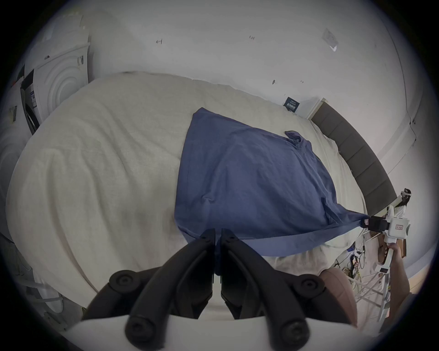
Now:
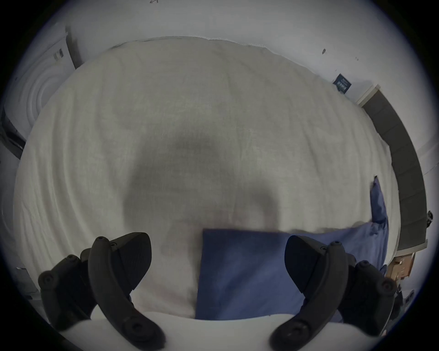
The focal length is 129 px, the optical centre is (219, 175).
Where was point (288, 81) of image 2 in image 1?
[238, 104]
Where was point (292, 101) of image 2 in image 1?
[236, 113]
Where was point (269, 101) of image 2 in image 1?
[223, 112]
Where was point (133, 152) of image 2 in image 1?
[169, 121]
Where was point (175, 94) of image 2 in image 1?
[183, 107]
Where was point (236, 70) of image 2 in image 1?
[209, 100]
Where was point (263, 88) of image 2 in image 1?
[221, 108]
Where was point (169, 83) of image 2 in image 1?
[179, 103]
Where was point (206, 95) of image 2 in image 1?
[195, 109]
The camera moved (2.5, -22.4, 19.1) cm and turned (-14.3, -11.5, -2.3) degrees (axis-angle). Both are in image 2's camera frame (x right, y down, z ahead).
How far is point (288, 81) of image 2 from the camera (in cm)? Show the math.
In image 1: (238, 104)
Lens distortion: too large to triangulate
Depth: about 26.0 cm
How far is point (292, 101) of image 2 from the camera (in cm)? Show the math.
In image 1: (236, 113)
Lens distortion: too large to triangulate
Depth: about 21.4 cm
